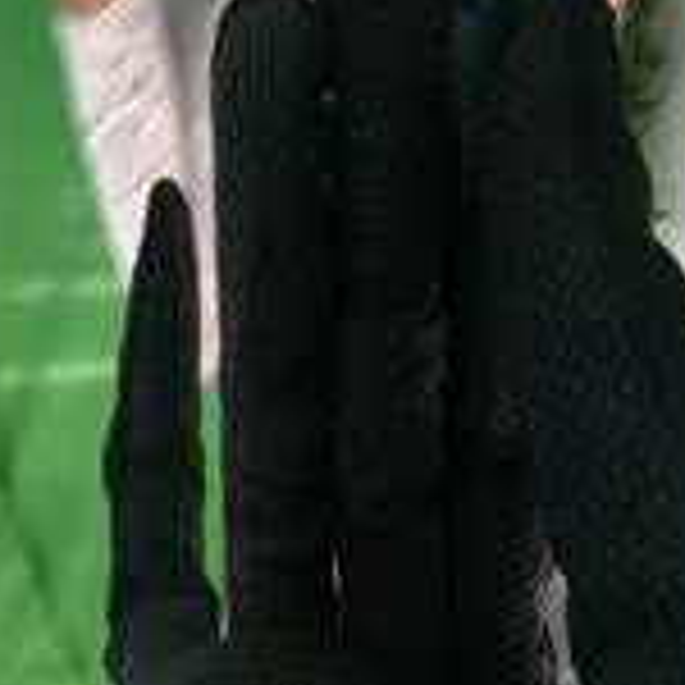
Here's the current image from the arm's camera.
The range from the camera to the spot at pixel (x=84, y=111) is 21.8 inches.
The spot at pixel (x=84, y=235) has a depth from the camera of 42.8 inches.
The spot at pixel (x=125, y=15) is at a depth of 20.7 inches.
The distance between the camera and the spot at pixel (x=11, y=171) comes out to 40.0 inches.
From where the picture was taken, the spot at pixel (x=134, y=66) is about 21.6 inches away.
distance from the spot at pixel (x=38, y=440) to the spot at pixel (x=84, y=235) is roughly 11.6 inches
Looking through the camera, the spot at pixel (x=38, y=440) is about 44.8 inches away.
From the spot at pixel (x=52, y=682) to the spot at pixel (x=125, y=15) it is 43.7 inches.
